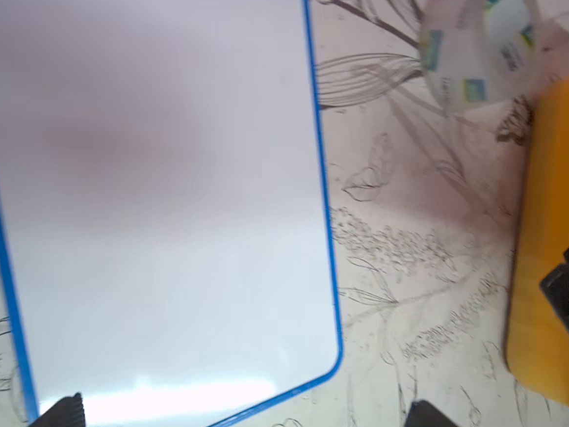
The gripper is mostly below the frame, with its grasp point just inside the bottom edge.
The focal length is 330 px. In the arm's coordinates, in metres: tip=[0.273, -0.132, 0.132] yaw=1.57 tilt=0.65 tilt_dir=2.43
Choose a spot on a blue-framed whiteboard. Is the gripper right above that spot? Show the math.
Blue-framed whiteboard: at (139, 54)
Spot straight below the gripper: (158, 319)
Offset right in the image ≈ -0.012 m
Offset up in the image ≈ 0.149 m
Image right, in the arm's axes = (cos(yaw), sin(yaw)) = (cos(1.57), sin(1.57)) = (0.001, 1.000)
Image up, in the arm's axes = (-sin(yaw), cos(yaw)) = (-1.000, 0.001)
Move = offset right × image right + offset up × image up = -0.012 × (0.001, 1.000) + 0.149 × (-1.000, 0.001) = (-0.149, -0.012) m
New position = tip + move = (0.273, -0.132) + (-0.149, -0.012) = (0.124, -0.144) m
Length of the move = √((-0.149)² + (-0.012)²) = 0.149 m
Lined up (within 0.02 m)? 0.149 ≥ 0.02, so no
